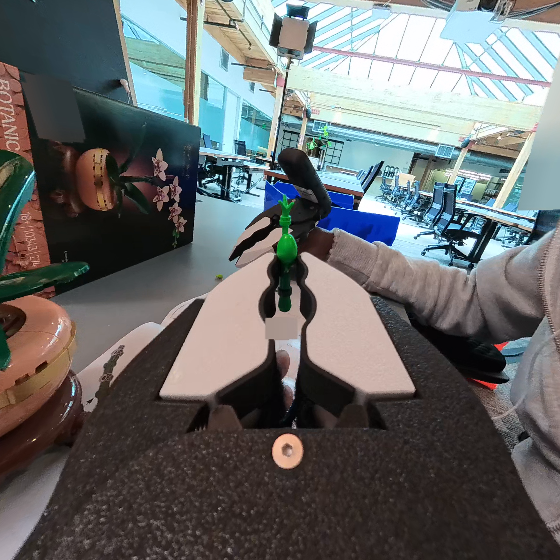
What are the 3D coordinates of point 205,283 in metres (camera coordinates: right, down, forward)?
(-0.098, 0.004, 0.345)

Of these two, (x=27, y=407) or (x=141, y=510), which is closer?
(x=141, y=510)

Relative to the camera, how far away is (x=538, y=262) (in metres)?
0.288

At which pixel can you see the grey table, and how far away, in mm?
(168, 285), 322 mm

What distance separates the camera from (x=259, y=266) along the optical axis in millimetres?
113

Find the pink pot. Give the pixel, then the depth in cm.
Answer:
(25, 341), 11.7 cm

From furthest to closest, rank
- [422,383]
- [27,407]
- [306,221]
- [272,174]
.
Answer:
[272,174]
[306,221]
[27,407]
[422,383]

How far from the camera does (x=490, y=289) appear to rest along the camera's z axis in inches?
14.14

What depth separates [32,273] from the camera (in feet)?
0.375

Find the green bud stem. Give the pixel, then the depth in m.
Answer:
[285,255], 0.119 m

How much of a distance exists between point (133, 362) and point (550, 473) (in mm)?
321

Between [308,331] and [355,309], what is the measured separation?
20 mm

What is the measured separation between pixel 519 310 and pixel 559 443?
0.188m

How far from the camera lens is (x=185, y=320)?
8.7cm

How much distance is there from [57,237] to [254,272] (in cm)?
24.5

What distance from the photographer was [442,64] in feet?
15.454

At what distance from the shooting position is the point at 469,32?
2.782 metres

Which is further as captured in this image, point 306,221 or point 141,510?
point 306,221

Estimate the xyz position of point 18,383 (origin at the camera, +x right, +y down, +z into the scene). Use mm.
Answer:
(-106, 42, 109)

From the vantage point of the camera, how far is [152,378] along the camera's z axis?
0.229ft
